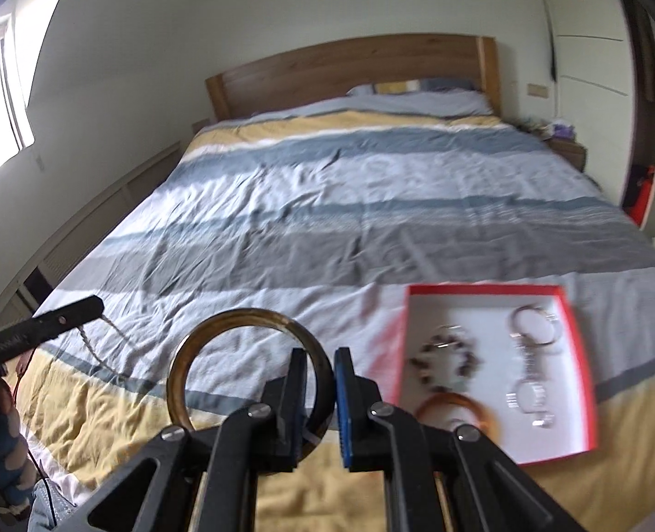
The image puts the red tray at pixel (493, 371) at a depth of 25.0 centimeters.
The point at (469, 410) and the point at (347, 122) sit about 124.9 centimeters from each other.
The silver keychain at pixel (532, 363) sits 23.9 centimeters from the camera.
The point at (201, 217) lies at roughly 70.7 centimeters from the camera.
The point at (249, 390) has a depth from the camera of 29.1 centimeters.
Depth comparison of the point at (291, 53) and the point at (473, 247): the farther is the point at (291, 53).
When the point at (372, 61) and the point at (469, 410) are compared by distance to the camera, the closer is the point at (469, 410).
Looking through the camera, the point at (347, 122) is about 118.3 centimeters away.
